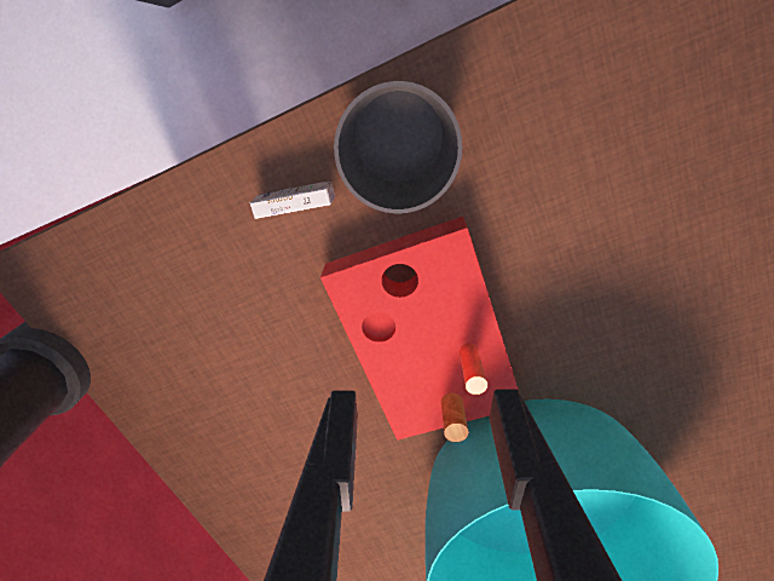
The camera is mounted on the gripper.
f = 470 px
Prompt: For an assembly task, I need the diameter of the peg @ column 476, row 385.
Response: 16 mm

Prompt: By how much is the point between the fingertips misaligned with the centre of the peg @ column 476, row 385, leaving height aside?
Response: 145 mm

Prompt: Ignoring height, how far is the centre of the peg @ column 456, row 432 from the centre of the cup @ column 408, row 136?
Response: 231 mm

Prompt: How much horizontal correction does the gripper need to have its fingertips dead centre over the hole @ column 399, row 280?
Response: 70 mm

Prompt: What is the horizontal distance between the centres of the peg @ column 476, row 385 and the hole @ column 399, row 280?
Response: 89 mm

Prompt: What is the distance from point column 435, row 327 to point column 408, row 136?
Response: 154 mm

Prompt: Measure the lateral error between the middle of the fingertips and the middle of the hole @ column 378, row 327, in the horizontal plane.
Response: 116 mm

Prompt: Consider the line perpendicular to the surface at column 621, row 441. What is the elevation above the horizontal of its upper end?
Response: 5 degrees

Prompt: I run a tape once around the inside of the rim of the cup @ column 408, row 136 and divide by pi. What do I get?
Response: 77 mm

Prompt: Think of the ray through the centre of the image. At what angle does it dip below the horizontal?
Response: 64 degrees

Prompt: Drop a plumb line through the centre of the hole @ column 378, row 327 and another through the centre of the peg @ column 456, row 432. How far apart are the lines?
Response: 101 mm

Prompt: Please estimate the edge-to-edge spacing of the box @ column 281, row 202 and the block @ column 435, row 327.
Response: 51 mm

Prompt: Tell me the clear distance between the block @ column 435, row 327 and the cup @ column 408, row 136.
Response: 36 mm

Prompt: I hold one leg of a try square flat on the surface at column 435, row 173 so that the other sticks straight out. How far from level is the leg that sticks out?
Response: 8 degrees

